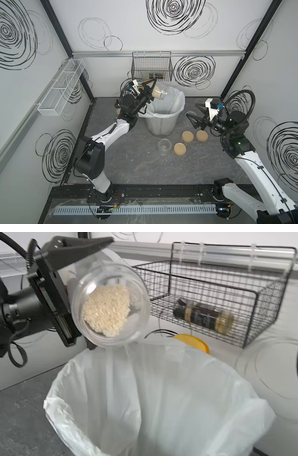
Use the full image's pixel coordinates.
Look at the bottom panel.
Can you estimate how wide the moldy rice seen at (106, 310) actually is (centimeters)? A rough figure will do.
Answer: 4
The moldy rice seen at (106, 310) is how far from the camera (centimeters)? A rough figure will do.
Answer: 23
